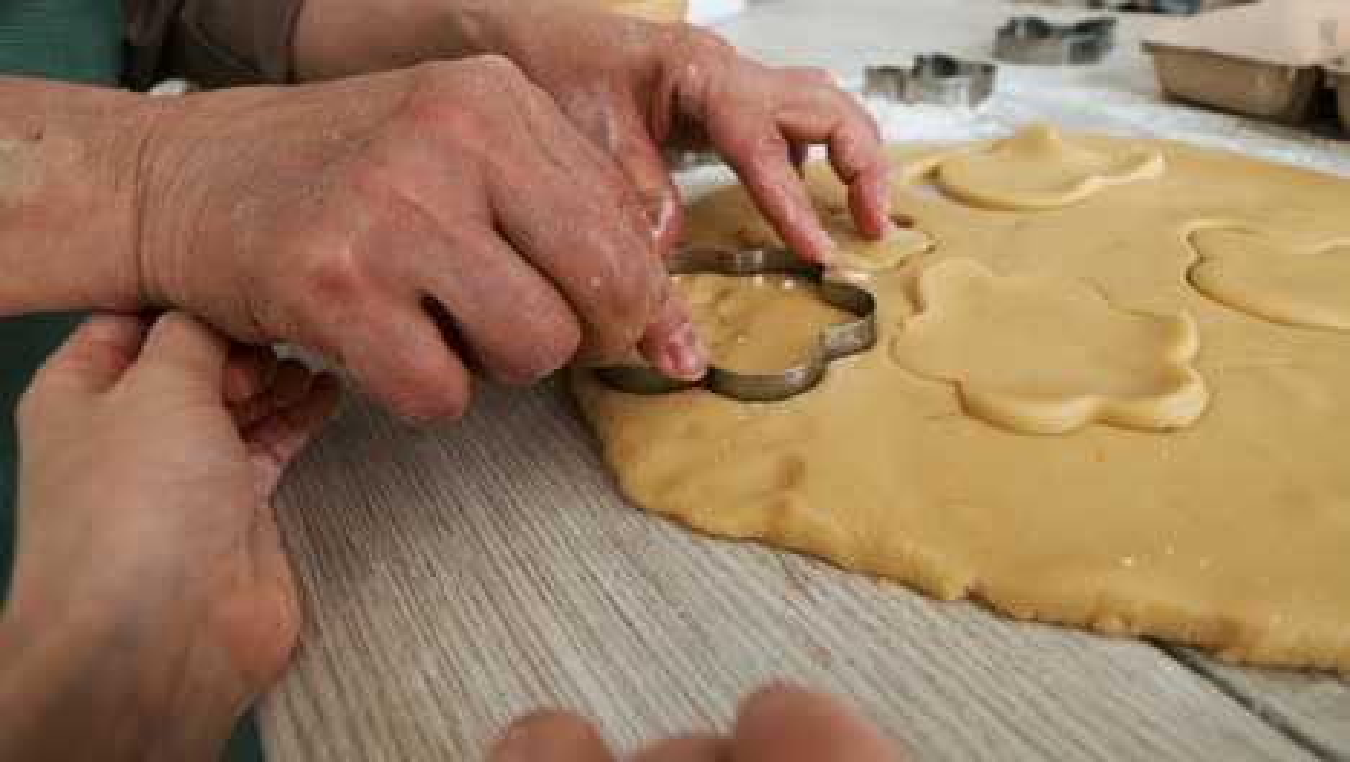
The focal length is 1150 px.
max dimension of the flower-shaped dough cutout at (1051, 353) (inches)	3
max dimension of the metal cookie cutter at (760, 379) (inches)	3
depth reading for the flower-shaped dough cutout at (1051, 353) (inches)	11
